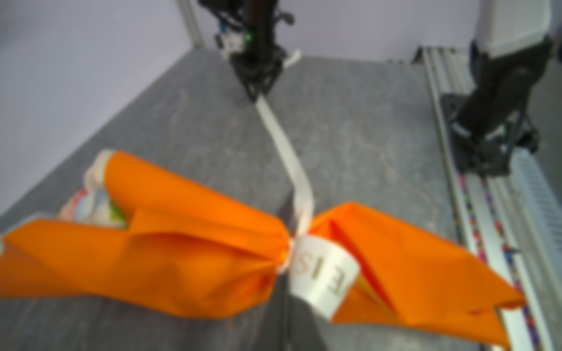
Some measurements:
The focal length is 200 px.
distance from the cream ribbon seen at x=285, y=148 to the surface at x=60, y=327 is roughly 37.4 cm
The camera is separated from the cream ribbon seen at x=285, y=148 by 37.5 cm.
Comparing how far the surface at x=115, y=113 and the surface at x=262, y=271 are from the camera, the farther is the surface at x=115, y=113.
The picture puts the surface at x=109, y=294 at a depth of 17.5 cm.
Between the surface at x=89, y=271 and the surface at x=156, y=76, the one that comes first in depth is the surface at x=89, y=271.
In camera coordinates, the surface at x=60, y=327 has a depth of 23.8 cm.
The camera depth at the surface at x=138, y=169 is 24.6 cm.
